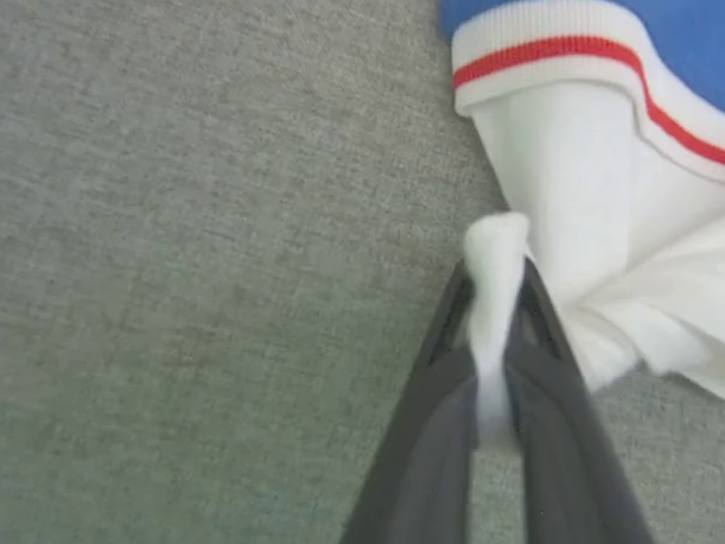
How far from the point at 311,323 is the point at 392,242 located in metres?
0.022

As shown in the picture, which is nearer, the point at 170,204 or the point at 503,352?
the point at 503,352

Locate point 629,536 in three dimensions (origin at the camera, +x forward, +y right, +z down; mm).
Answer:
(55, 26, 26)

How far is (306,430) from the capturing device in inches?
4.47

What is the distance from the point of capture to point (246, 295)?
0.374ft

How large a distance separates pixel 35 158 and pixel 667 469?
0.141m

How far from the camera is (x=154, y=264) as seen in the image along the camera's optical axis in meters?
0.113

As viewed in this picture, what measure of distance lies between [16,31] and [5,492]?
3.16 inches

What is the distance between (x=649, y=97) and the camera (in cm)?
11.8

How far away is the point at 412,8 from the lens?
0.411ft

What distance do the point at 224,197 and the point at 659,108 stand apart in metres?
0.095

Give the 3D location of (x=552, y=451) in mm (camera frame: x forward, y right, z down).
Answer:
(66, 22, 21)

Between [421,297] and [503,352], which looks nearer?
[503,352]

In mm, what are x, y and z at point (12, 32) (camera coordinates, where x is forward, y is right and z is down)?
(114, -63, -44)

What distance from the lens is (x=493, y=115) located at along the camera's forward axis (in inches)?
4.62

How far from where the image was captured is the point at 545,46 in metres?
0.109

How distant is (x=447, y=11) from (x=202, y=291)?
0.254 ft

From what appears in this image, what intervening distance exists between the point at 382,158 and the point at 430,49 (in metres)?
0.028

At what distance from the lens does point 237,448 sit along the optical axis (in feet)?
0.366

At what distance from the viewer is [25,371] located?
4.28 inches
